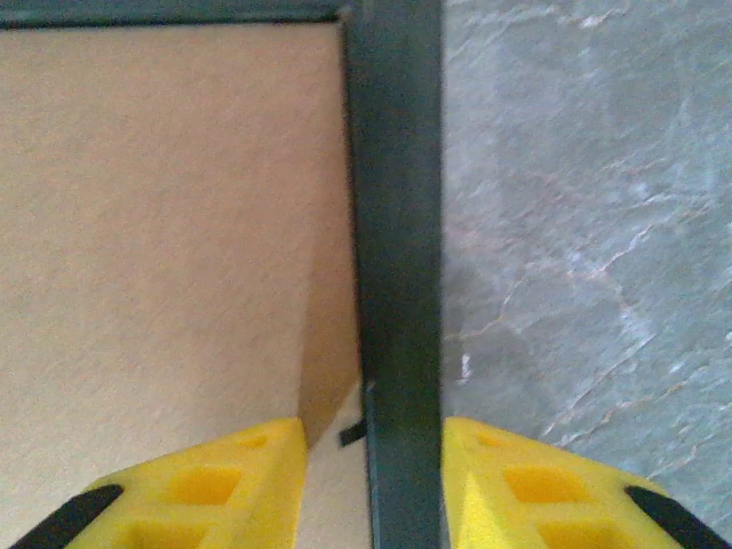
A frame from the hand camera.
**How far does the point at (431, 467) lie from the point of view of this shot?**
about 10.9cm

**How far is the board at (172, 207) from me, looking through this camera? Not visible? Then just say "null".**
about 8.5cm

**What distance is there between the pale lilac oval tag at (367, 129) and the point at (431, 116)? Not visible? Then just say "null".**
null

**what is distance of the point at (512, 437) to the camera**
about 8.0cm

